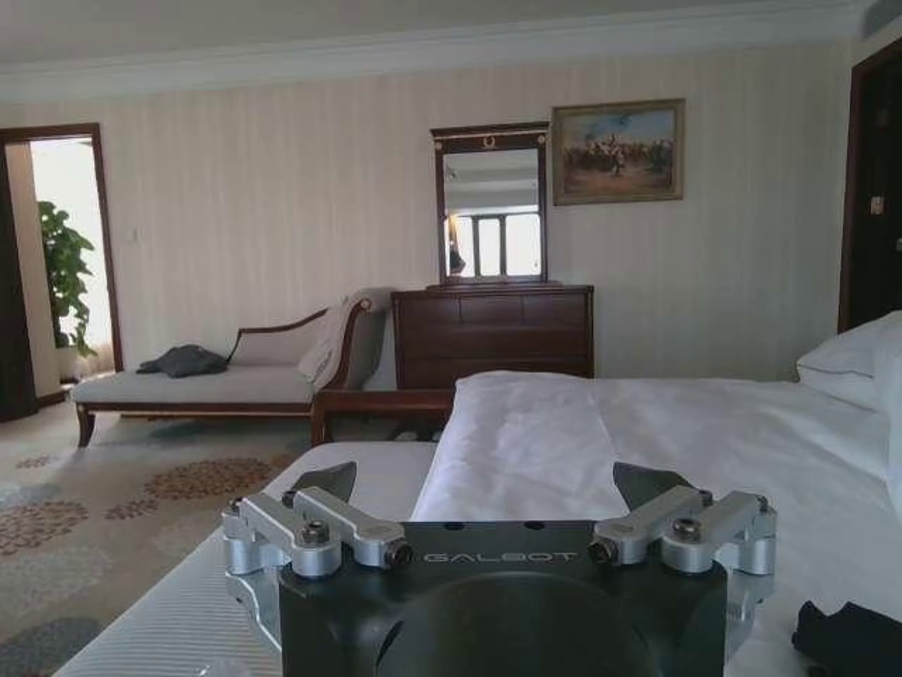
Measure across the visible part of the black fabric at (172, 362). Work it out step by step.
Physical size ≈ 50.8 cm
Opposite edges: (139, 367), (222, 356)
Size in pixels = √((222 − 139)² + (367 − 356)²) = 84 px
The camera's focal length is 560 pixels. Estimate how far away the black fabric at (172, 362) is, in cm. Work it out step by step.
Depth = focal length × physical size / size in pixels = 560 × 50.8 / 84 = 338.7 cm
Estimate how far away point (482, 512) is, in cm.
75.3
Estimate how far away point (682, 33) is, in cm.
319.5
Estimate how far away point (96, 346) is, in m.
4.271
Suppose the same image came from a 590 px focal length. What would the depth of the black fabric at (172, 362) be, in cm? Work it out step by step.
Depth = focal length × physical size / size in pixels = 590 × 50.8 / 84 = 356.8 cm
